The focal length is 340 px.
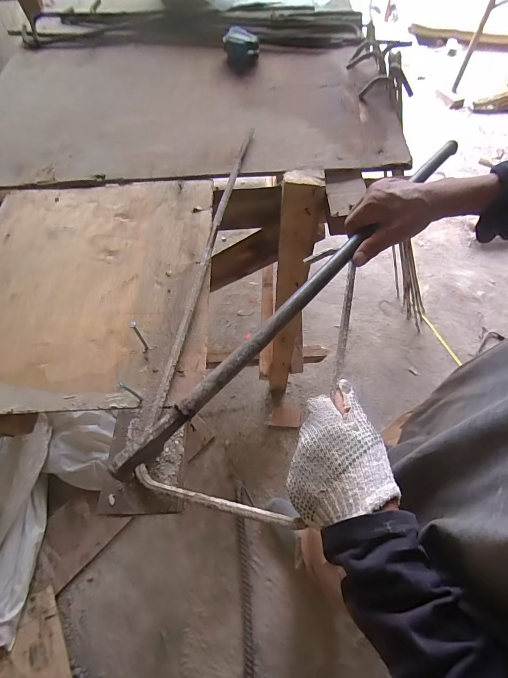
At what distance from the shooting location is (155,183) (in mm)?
561

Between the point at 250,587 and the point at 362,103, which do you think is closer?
the point at 362,103

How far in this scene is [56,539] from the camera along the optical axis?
1.178m

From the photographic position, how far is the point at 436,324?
4.771 feet

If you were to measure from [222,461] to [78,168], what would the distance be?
3.451ft

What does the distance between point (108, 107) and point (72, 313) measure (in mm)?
428

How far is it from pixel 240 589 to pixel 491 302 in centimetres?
153.1

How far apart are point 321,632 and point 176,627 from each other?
44.0cm

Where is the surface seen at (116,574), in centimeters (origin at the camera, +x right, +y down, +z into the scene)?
(-43.3, 74.4, 115.3)

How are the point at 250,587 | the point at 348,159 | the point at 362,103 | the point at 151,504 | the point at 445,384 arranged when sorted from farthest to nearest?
the point at 250,587 → the point at 362,103 → the point at 348,159 → the point at 445,384 → the point at 151,504

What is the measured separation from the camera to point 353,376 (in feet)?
4.557

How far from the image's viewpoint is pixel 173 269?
1.589 feet

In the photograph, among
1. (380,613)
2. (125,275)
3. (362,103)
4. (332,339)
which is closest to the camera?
(380,613)

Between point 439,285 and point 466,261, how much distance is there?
8.39 inches

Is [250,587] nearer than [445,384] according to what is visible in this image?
No

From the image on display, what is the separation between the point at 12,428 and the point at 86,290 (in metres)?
0.189

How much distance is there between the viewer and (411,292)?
134.7 centimetres

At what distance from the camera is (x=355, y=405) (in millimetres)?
351

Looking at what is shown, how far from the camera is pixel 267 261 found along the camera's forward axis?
29.85 inches

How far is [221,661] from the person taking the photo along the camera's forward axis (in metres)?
1.041

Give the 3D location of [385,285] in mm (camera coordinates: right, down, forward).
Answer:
(623, -257, 1542)

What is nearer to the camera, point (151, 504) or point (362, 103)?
point (151, 504)

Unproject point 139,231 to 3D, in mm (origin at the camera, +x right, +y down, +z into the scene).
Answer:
(-173, -166, 522)
